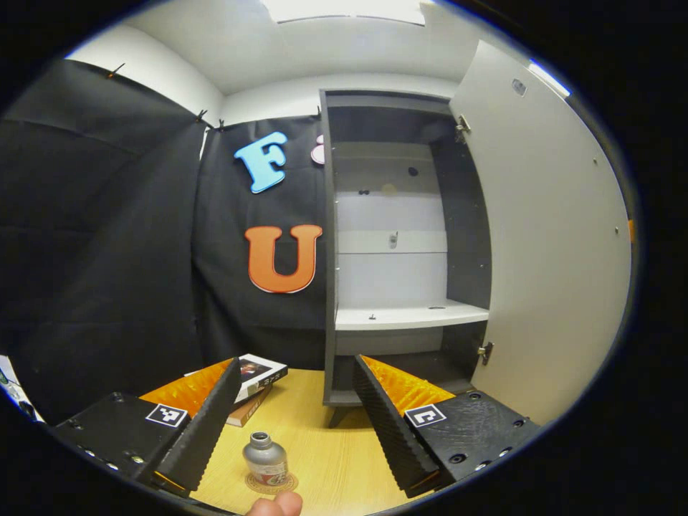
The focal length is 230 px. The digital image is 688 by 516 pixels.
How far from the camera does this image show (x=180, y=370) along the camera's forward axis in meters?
0.654

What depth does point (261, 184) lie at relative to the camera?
36.27 inches

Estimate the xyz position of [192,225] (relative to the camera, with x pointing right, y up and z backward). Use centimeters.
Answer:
(-63.9, 16.3, -81.4)

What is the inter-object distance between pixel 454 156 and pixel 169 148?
3.611 feet

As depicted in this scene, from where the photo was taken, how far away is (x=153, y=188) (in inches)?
24.96

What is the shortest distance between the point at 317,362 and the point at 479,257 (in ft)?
2.301

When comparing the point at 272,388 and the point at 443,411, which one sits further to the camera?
the point at 272,388

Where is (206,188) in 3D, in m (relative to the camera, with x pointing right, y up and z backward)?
(-0.599, 0.360, -0.847)

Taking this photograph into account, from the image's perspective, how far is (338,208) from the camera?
2.274 feet

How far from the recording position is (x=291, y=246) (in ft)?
2.796

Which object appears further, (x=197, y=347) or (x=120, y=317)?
(x=197, y=347)

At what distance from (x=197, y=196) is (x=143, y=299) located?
55.9cm

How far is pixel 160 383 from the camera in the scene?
1.856 ft

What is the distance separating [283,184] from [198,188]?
39.8 cm

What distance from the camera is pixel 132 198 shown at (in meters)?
0.556

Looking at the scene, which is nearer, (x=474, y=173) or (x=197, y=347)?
(x=474, y=173)

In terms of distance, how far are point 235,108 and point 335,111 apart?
1.245 metres

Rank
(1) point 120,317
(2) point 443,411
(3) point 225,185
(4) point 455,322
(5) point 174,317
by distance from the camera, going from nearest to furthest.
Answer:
(2) point 443,411, (4) point 455,322, (1) point 120,317, (5) point 174,317, (3) point 225,185

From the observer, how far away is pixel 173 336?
0.664 metres

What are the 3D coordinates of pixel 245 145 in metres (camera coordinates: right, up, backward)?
(-0.473, 0.656, -0.957)

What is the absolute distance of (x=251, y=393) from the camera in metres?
0.452

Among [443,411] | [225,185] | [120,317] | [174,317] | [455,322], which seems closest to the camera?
[443,411]

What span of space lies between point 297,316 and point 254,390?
37.9 centimetres
